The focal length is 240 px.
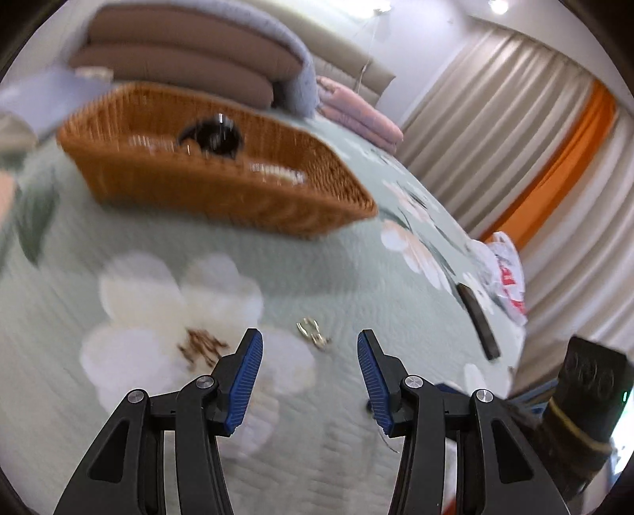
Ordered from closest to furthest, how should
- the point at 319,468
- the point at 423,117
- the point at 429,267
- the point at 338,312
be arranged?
the point at 319,468 < the point at 338,312 < the point at 429,267 < the point at 423,117

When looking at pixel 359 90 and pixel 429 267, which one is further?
pixel 359 90

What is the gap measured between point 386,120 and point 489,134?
91.2cm

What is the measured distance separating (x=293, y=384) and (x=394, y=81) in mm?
2484

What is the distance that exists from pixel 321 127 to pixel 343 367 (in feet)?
2.832

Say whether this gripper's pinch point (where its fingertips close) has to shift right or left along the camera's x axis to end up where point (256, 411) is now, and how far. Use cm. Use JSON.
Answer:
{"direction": "left", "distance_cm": 3.0}

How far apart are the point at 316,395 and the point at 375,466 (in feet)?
0.224

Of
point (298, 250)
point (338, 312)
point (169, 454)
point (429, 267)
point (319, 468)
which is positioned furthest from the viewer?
point (429, 267)

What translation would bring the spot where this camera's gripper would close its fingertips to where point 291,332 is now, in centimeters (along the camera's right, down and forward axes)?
(-1.4, 0.8, 3.6)

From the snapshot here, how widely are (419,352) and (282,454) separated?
176mm

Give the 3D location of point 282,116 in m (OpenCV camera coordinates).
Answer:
(-0.090, -0.466, 0.628)

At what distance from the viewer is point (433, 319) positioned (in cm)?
28.5

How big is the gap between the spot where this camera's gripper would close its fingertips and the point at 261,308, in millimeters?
50

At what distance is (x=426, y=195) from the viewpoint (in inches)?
42.47

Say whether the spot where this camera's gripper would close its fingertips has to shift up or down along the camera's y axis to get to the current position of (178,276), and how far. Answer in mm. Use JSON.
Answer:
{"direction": "up", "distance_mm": 31}

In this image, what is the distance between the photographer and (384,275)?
0.936ft

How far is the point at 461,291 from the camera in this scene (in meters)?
0.403

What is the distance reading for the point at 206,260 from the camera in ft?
0.540

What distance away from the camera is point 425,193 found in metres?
1.134

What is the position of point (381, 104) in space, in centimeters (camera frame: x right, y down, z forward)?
(65.2, -155.9, 184.1)

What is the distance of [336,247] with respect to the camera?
0.880 feet

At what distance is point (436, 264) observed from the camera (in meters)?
0.431

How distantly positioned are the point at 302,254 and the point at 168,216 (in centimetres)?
12.4

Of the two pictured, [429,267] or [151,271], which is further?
[429,267]

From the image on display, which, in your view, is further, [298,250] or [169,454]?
[298,250]

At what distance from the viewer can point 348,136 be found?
1.005 meters

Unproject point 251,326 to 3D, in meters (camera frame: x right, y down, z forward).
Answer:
(-0.039, 0.036, 0.151)
